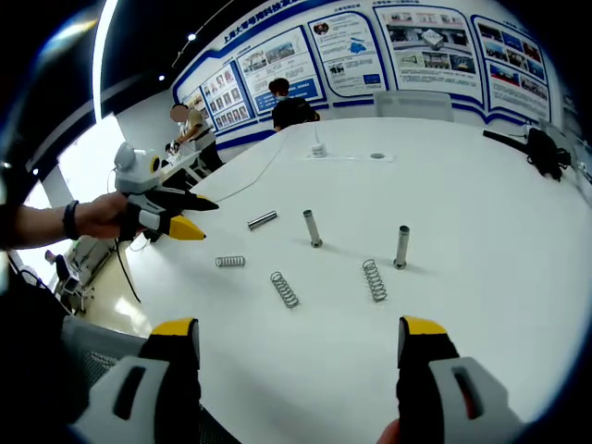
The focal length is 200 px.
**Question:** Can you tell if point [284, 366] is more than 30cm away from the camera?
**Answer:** no

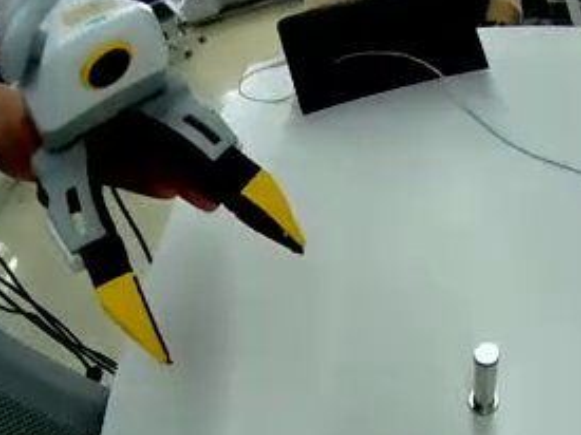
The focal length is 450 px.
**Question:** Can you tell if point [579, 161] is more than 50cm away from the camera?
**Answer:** no

